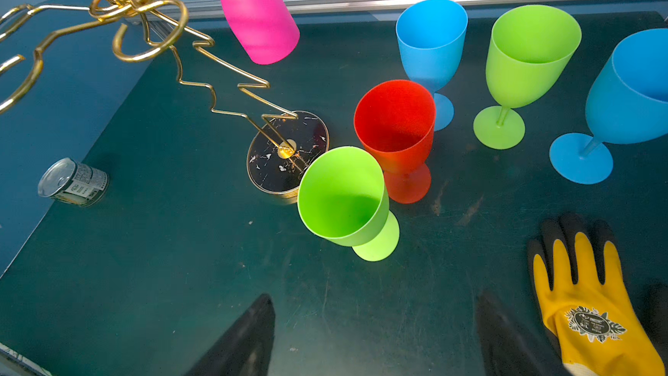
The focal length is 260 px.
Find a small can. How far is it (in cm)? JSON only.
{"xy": [71, 182], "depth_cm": 48.8}
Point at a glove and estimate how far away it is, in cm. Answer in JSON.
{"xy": [598, 337], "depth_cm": 26.6}
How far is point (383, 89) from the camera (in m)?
0.29
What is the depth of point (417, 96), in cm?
28.2
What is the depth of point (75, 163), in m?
0.50
